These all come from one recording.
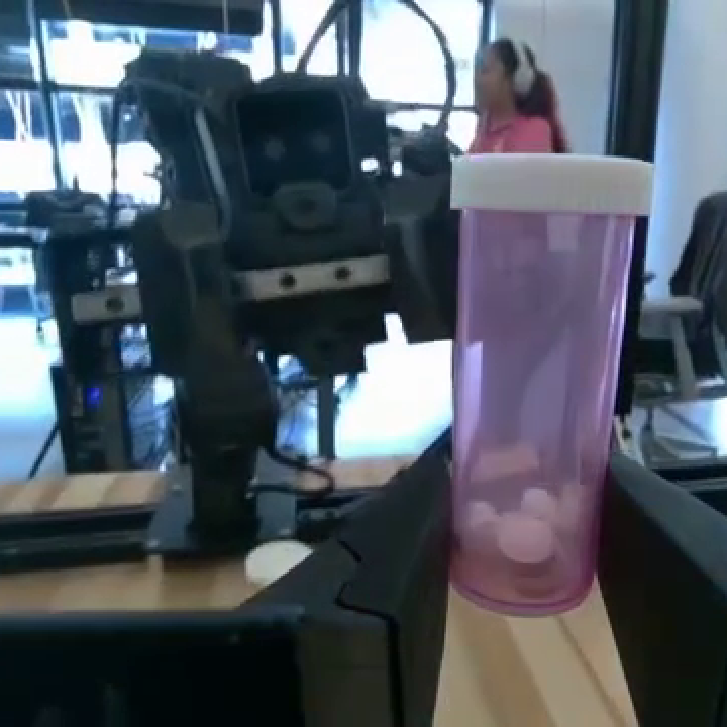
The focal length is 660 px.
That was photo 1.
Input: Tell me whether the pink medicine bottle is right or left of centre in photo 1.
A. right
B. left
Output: A
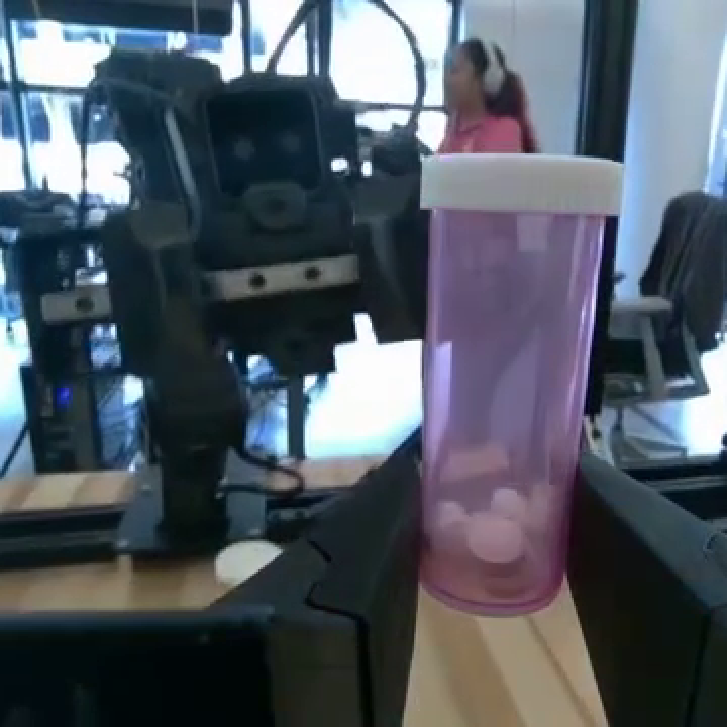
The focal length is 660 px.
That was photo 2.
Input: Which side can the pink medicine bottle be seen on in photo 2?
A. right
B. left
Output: A
